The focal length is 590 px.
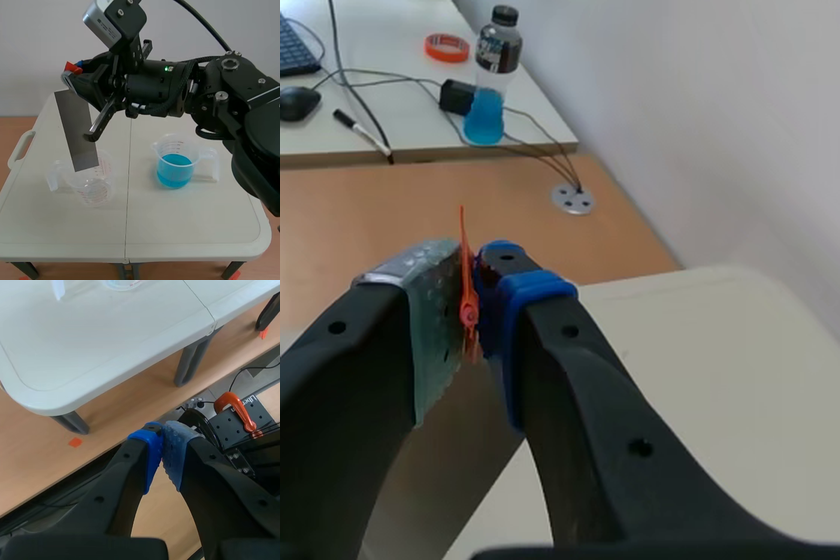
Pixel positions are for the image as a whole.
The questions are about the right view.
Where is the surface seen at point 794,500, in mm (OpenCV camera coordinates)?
(154, 145, 399)

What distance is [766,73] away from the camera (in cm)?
69.0

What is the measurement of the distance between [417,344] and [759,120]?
0.693 metres

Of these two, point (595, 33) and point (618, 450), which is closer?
point (618, 450)

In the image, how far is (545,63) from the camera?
1.131 metres

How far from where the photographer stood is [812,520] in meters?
0.392

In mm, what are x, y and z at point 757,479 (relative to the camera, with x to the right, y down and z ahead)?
(131, 133, 403)

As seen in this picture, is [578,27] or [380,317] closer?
[380,317]

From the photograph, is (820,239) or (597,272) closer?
(820,239)

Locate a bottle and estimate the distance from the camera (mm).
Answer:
[491,80], 898 mm

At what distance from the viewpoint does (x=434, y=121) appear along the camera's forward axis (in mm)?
965

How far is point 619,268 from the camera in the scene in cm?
84.9

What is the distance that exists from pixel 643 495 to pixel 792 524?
378 millimetres

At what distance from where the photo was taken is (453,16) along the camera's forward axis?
126.4 centimetres

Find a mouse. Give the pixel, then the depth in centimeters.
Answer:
[291,104], 86.3 centimeters

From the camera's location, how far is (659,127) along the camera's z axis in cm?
87.3

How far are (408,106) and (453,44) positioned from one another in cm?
26.0

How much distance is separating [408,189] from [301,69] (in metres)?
0.330

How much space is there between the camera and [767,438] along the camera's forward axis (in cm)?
42.9
